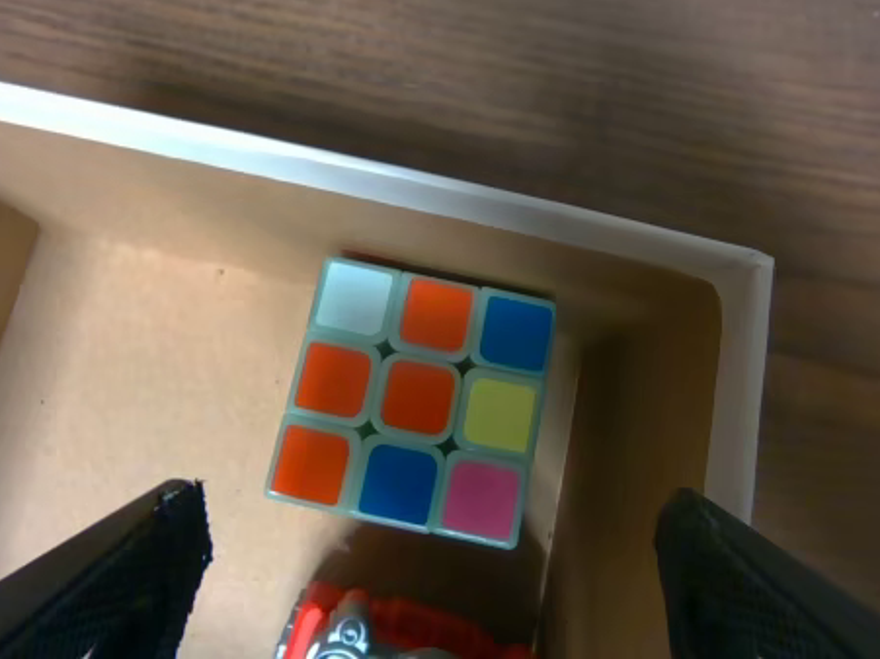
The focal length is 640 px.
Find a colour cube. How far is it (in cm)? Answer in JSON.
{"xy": [416, 396], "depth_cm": 14.1}
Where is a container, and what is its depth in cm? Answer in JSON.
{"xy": [69, 246], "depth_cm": 20.0}
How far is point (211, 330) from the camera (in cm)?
19.7
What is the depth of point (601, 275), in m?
0.123
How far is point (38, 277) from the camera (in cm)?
19.7
